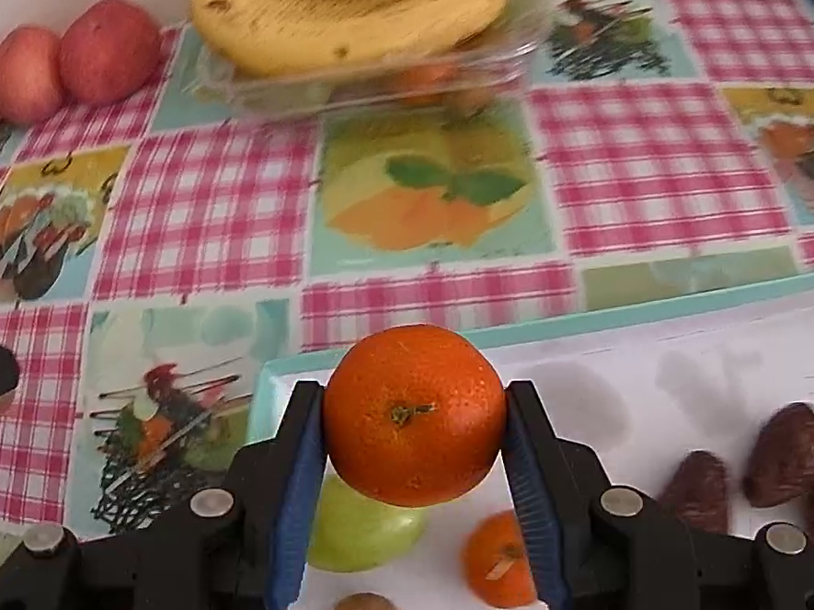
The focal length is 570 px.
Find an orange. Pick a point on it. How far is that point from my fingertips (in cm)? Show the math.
Where the fingertips would meet: at (413, 408), depth ≈ 12.9 cm
Orange: at (413, 402), depth ≈ 10.3 cm
Ahead = object depth − fingertip depth = 10.3 − 12.9 = -2.6 cm
Right of the fingertips ≈ 0.0 cm
Down from the fingertips ≈ -0.9 cm
Distance = √(ahead² + right² + down²) = √((-2.6)² + 0.0² + (-0.9)²) = 2.8 cm
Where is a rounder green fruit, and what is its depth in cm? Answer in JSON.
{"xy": [357, 531], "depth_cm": 16.9}
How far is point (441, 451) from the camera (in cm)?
10.1
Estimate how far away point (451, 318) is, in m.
0.239
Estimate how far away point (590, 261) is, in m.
0.243
